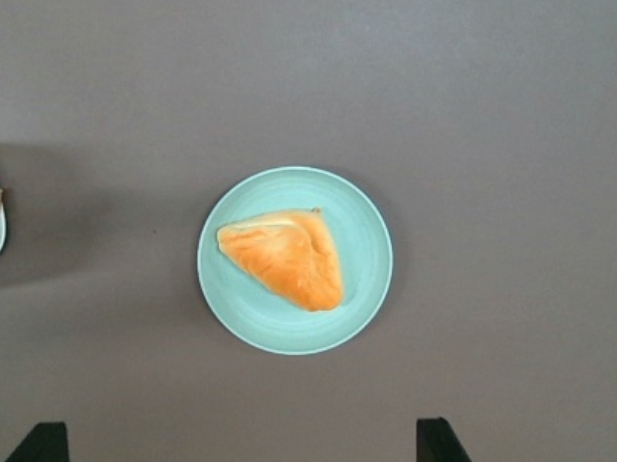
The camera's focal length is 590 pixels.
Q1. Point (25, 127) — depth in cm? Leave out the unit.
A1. 59.1

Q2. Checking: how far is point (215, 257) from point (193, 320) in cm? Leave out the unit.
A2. 7.9

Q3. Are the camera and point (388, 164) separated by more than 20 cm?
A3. Yes.

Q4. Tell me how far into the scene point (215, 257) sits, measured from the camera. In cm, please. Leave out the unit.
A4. 61.2

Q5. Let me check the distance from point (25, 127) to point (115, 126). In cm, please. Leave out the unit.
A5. 9.4

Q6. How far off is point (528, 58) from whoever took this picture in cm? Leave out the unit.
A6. 59.0

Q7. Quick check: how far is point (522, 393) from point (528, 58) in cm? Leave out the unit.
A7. 36.1

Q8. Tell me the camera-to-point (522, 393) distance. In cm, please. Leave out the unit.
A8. 66.6

